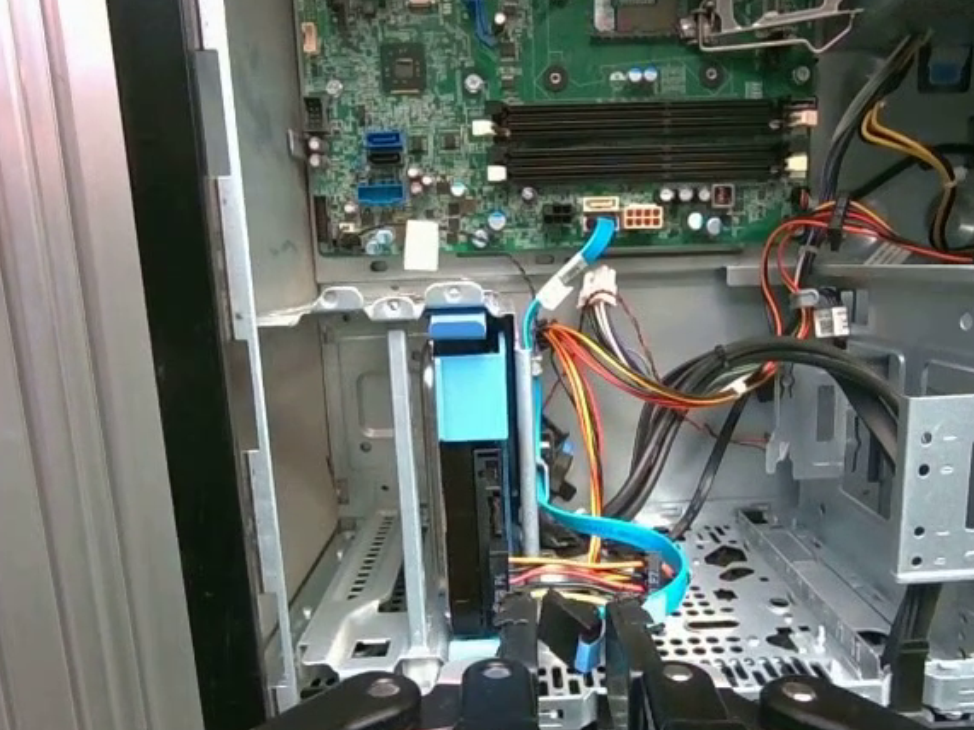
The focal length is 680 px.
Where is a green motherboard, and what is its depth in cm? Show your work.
Position in the image: (497, 101)
Endpoints: (305, 110), (810, 100)
Apparent size = √((810 − 305)² + (110 − 100)²) = 505 px
Actual size ≈ 24.1 cm
Depth = focal length × actual size / apparent size = 680 × 24.1 / 505 = 32.5 cm
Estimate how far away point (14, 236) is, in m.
0.35
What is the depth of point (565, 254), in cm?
34.8
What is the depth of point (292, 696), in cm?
21.1
